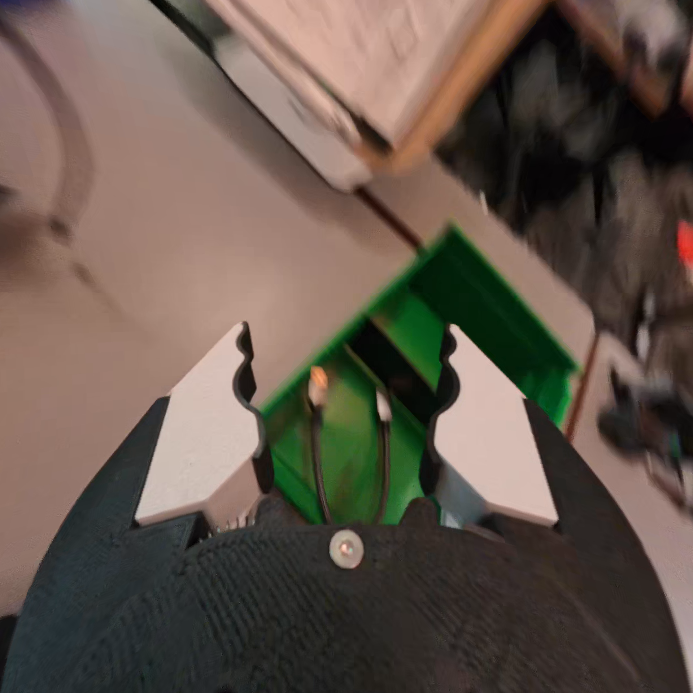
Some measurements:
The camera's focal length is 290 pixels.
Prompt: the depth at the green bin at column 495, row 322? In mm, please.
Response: 345 millimeters.

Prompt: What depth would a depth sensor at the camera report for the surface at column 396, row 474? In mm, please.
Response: 319 millimeters.

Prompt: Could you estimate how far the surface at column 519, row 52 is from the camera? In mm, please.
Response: 1234 millimeters.

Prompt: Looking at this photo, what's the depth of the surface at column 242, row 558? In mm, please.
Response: 48 millimeters.

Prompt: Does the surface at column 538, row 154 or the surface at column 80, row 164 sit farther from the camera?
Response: The surface at column 538, row 154.

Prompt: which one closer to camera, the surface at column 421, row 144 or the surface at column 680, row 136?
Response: The surface at column 421, row 144.

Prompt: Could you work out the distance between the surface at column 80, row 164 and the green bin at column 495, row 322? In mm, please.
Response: 473 millimeters.

